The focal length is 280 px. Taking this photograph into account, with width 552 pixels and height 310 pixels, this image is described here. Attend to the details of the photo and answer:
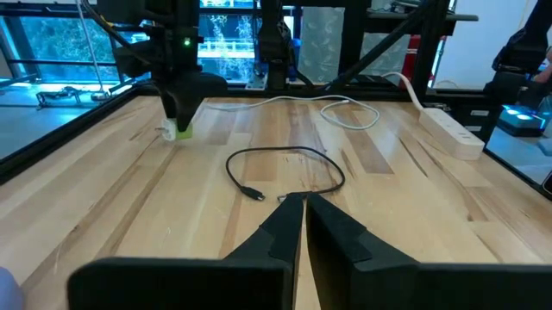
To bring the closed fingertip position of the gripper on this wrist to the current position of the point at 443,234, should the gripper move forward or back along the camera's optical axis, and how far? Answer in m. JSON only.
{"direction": "forward", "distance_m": 0.201}

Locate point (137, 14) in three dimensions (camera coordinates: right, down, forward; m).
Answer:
(-0.163, -0.167, 0.321)

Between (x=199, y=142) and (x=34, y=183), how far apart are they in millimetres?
238

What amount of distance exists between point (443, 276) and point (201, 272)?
0.03 m

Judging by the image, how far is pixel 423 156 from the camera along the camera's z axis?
0.48 metres

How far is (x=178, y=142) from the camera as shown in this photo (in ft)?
1.65

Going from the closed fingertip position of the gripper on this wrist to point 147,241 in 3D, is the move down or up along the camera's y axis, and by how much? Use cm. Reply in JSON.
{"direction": "down", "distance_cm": 6.9}

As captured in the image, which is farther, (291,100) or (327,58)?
(327,58)

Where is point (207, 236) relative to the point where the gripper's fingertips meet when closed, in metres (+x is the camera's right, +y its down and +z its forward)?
(-0.087, 0.066, 0.192)

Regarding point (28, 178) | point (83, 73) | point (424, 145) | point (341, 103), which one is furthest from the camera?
point (83, 73)

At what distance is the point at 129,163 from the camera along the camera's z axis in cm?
43.2

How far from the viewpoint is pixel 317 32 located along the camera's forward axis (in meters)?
2.29

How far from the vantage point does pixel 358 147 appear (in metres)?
0.50

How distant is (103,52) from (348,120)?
11.022 feet

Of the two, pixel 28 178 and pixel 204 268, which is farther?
pixel 28 178

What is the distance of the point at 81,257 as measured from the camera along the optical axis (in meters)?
0.27

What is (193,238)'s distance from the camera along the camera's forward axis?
0.979 feet

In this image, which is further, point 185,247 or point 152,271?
point 185,247

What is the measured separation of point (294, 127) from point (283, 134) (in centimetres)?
4.1

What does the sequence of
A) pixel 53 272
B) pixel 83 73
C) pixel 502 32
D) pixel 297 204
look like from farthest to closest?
pixel 83 73 > pixel 502 32 > pixel 53 272 > pixel 297 204

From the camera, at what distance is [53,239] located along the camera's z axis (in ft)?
0.96

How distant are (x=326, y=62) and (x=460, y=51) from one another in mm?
1083

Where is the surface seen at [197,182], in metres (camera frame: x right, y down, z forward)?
(-0.114, 0.034, 0.391)

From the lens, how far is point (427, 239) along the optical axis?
30.4 cm

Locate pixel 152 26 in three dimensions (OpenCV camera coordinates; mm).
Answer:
(-163, -170, 357)

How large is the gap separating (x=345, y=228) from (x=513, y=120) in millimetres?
3371

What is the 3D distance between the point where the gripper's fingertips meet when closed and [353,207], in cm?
25.7
